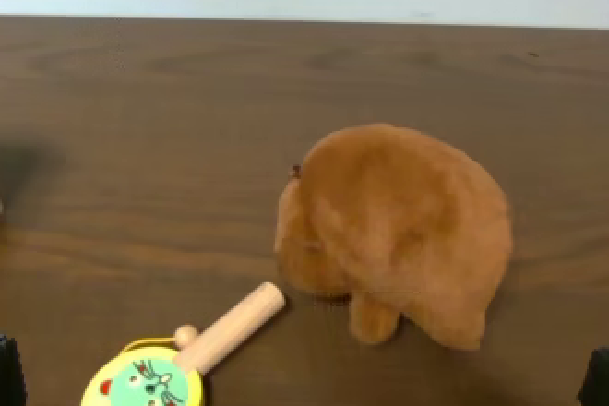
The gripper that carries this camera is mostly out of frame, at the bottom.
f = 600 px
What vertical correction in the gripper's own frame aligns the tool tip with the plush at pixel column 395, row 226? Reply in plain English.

Shift 5.2 cm down.

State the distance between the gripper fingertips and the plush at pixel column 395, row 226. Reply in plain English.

15.6 cm, roughly.

